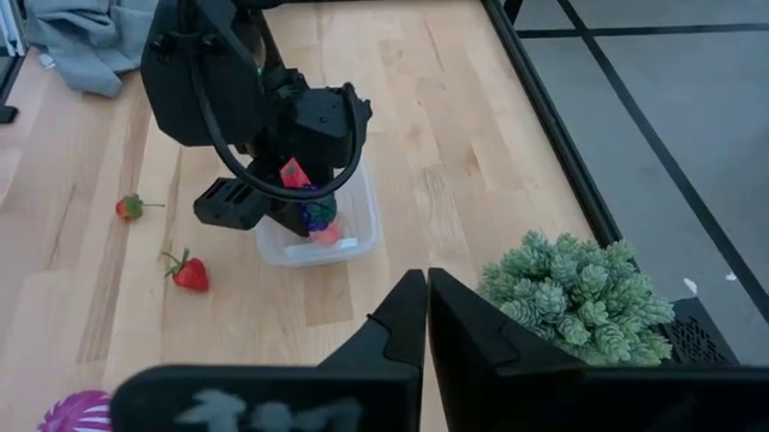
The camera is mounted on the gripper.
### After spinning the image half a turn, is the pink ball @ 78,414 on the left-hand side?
no

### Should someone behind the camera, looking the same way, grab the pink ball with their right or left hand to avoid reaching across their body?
left

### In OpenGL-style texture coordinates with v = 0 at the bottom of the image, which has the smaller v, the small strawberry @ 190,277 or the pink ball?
the pink ball

